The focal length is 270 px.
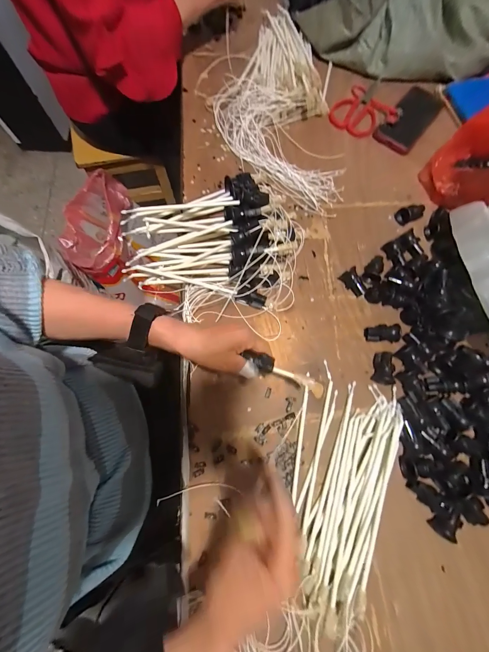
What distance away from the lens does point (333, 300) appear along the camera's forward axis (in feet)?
1.462

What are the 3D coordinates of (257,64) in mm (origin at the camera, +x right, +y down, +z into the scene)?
(27, -535, 558)

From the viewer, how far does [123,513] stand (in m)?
0.325

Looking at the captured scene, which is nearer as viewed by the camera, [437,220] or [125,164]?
[437,220]

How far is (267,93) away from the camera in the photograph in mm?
509

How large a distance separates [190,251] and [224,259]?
0.057 m

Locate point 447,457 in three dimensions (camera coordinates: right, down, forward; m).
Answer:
(0.269, 0.174, 0.360)

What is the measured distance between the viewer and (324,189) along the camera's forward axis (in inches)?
19.64

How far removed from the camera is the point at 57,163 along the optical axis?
1228 mm

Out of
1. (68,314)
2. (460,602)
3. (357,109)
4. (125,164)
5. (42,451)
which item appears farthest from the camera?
(125,164)

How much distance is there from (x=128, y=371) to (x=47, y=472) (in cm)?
11.4

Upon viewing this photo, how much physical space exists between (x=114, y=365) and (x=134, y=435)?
0.135 metres

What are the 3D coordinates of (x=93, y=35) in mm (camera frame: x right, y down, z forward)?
(-243, -466, 437)

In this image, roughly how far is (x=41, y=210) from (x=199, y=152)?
41.42 inches

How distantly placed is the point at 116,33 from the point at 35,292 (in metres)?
0.467

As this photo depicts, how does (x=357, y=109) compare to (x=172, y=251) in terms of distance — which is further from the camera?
(x=357, y=109)

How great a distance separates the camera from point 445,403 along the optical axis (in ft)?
1.282

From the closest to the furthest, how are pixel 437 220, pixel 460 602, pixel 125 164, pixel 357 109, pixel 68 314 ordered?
pixel 68 314 < pixel 460 602 < pixel 437 220 < pixel 357 109 < pixel 125 164

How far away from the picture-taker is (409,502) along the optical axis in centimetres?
38.5

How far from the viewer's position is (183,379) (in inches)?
15.37

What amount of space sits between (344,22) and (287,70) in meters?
0.126

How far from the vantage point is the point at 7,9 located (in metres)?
0.808

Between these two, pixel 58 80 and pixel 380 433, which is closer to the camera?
pixel 380 433
